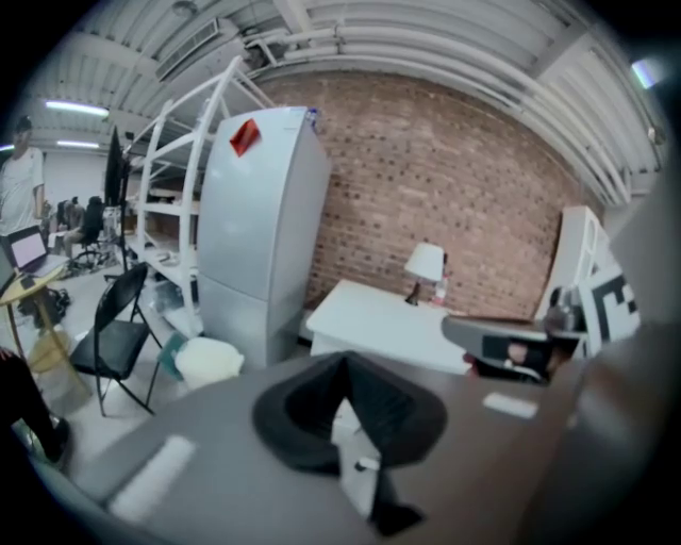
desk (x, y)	(378, 318)
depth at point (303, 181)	679 millimetres
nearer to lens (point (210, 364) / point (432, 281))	Point (210, 364)
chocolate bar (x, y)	Chocolate bar not visible
